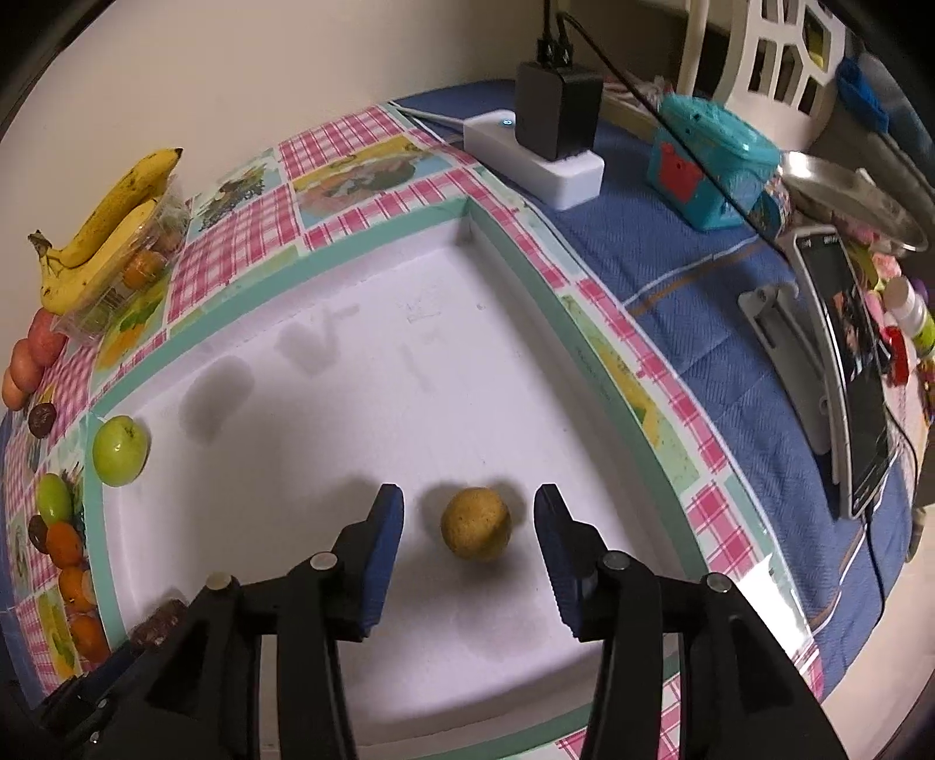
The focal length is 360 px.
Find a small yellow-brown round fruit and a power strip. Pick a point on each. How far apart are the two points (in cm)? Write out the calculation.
Small yellow-brown round fruit: pixel (477, 524), depth ≈ 11.2 cm
Power strip: pixel (561, 182), depth ≈ 18.8 cm
Difference across the image ≈ 18.5 cm
Depth difference = 18.8 − 11.2 = 7.6 cm
Distance = √(difference across the image² + depth difference²) = √(18.5² + 7.6²) = 20.0 cm
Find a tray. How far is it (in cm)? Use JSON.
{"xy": [350, 409], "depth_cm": 15.5}
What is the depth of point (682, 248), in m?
0.181
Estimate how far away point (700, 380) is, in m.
0.149
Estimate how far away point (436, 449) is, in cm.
14.5
